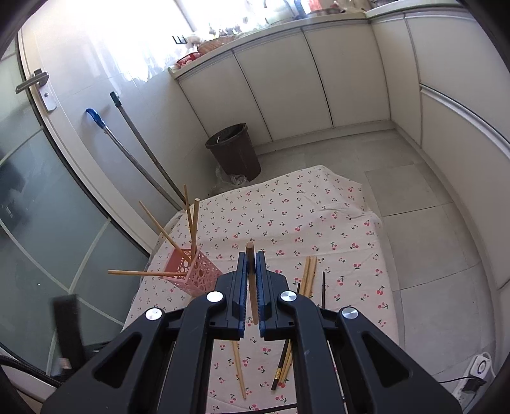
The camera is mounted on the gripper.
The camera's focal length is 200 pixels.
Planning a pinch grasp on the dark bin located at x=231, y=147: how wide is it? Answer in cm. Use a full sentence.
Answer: The estimated width of the dark bin located at x=231, y=147 is 21.4 cm.
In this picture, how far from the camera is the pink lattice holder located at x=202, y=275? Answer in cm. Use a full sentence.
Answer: The depth of the pink lattice holder located at x=202, y=275 is 36.3 cm.
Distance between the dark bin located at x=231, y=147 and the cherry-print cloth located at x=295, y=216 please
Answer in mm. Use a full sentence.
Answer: The vector from the dark bin located at x=231, y=147 to the cherry-print cloth located at x=295, y=216 has a length of 675 mm.
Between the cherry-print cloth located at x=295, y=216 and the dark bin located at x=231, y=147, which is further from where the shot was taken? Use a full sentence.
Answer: Comparing the dark bin located at x=231, y=147 with the cherry-print cloth located at x=295, y=216, the object at greater depth is the dark bin.
